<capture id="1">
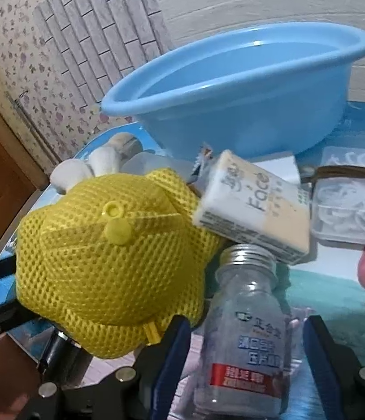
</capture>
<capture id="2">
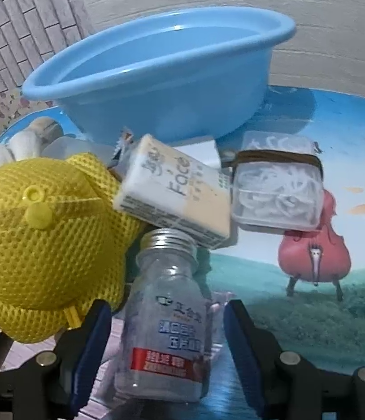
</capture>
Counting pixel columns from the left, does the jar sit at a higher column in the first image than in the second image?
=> yes
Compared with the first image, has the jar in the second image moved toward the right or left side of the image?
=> left
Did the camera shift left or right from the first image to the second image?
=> right
